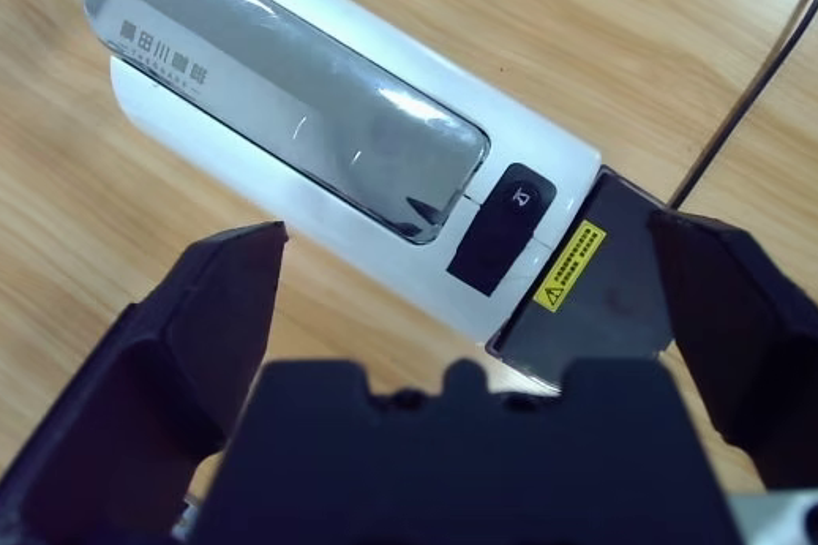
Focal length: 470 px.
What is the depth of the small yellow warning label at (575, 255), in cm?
22.8
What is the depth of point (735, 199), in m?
0.380
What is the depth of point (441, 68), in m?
0.188
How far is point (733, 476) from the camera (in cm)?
37.9
